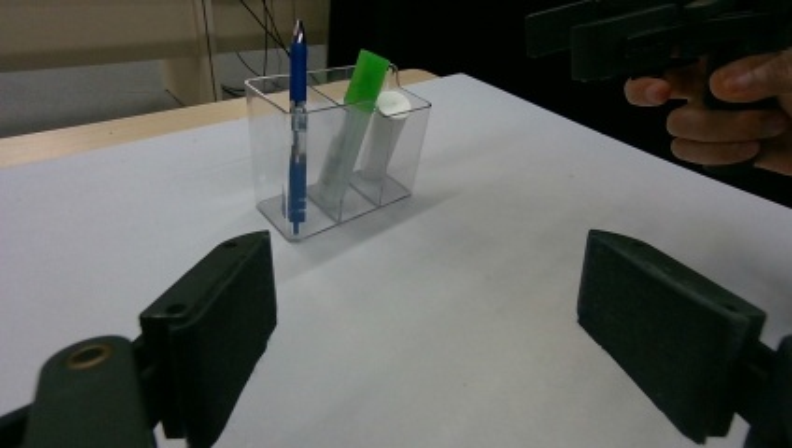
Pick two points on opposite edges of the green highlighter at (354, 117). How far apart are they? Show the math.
Actual size ≈ 11.3 cm
Edge pixels: (324, 208), (375, 55)
Size in the image = √((375 − 324)² + (208 − 55)²) = 161 px
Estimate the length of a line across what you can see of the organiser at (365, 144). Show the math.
Actual size ≈ 13.1 cm
Edge pixels: (252, 162), (423, 140)
Size in the image = √((423 − 252)² + (162 − 140)²) = 172 px
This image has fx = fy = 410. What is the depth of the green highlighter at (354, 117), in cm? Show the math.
Depth = focal length × actual size ÷ size in the image = 410 × 11.3 ÷ 161 = 28.8 cm
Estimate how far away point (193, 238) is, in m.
0.28
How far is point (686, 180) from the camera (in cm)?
47.3
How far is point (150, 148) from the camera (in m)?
0.37
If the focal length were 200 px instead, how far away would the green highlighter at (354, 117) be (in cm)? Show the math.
Depth = focal length × actual size ÷ size in the image = 200 × 11.3 ÷ 161 = 14.0 cm
